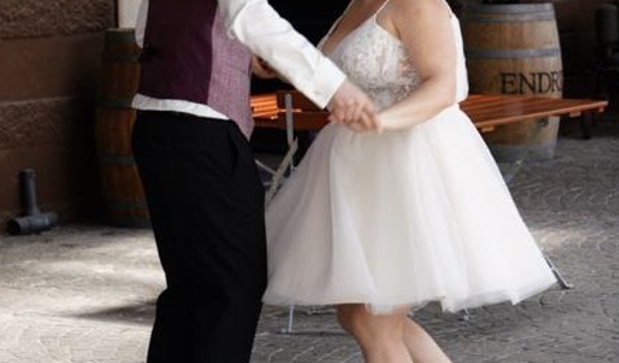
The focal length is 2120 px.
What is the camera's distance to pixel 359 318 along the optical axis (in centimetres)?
527

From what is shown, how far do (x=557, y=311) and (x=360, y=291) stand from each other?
103 inches

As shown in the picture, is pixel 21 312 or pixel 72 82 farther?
pixel 72 82

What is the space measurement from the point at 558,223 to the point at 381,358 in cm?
460

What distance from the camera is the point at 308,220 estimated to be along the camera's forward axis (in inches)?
210

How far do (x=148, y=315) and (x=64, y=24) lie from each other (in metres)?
2.69

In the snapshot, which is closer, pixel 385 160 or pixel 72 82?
pixel 385 160

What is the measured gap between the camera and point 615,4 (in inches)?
554

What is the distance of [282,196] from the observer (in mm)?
5469

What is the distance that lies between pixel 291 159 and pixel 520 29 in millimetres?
4320

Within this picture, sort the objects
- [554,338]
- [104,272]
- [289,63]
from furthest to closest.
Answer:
[104,272] > [554,338] > [289,63]

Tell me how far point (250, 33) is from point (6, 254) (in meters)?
4.56

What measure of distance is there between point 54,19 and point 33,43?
0.18m

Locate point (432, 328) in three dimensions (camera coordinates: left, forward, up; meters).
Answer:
(-0.43, 7.37, -0.51)

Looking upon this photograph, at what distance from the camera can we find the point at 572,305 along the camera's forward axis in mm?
7767

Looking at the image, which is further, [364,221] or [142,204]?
[142,204]

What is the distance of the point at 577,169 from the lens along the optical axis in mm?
11621

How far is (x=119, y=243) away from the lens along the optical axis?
9.49 m

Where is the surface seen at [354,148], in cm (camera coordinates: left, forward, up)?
(-11, 535, 8)

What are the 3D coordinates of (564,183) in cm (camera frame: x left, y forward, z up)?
(-133, 1108, -1)

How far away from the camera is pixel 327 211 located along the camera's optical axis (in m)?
5.32

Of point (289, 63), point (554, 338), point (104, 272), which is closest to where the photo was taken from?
point (289, 63)

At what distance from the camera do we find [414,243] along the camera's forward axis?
5.24 meters
